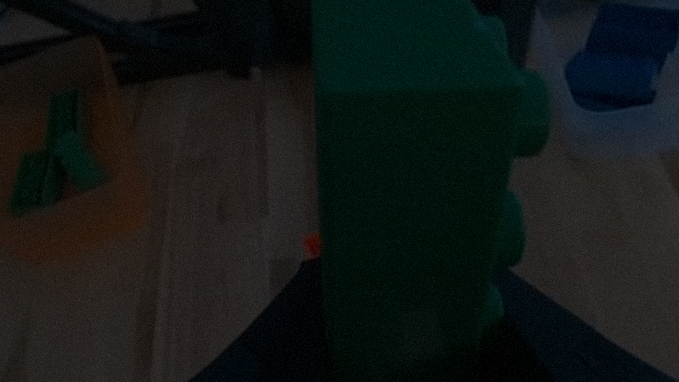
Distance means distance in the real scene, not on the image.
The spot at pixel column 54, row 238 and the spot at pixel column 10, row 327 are 0.076 m apart.
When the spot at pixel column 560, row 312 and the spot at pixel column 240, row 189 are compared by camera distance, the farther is the spot at pixel column 240, row 189.
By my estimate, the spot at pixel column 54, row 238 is 0.483 m from the camera.
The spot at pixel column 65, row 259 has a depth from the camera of 0.505 m.
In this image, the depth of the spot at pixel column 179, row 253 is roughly 0.494 m.
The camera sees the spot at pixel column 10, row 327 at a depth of 0.476 m.
